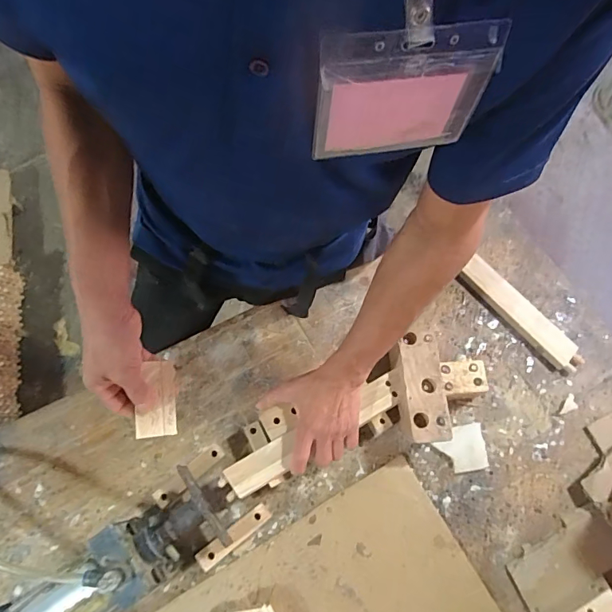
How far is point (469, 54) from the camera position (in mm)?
240

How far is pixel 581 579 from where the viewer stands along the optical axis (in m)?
0.602

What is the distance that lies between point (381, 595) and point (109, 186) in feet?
2.014

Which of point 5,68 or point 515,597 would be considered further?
point 5,68

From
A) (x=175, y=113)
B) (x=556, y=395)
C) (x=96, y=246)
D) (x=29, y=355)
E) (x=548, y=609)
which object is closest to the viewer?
(x=175, y=113)

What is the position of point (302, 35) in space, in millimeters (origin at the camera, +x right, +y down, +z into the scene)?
(-2, -135, 224)

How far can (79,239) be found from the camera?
1.502 ft

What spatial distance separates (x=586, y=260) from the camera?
1510 millimetres

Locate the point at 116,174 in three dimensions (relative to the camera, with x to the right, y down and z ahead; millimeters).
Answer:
(-191, -132, 453)

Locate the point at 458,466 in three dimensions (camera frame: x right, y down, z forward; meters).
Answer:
(0.225, 0.237, 0.661)

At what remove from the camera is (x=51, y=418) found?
695mm

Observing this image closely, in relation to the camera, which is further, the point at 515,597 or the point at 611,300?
the point at 611,300

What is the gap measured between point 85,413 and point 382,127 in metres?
0.633

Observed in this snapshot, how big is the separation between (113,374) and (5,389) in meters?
0.954

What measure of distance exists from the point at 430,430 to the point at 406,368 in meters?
0.090

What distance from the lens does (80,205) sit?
0.448 meters

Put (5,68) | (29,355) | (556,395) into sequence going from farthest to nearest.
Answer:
1. (5,68)
2. (29,355)
3. (556,395)

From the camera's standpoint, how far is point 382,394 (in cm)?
65.5

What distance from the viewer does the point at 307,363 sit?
729 mm

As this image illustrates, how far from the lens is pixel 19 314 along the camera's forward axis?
1.329 metres

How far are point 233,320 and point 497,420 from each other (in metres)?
0.448

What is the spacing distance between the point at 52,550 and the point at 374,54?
28.40 inches

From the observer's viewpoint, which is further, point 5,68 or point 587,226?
point 5,68
